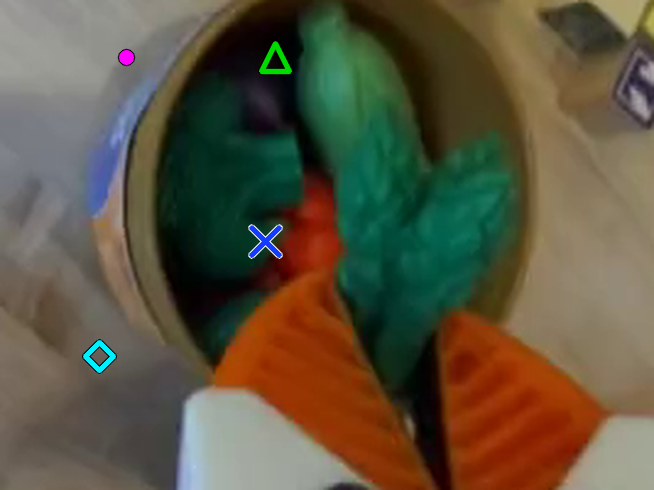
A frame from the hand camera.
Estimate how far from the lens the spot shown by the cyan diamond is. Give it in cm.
34.6 centimeters

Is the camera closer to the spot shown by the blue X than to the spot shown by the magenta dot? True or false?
true

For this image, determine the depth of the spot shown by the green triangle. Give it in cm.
32.3 centimeters

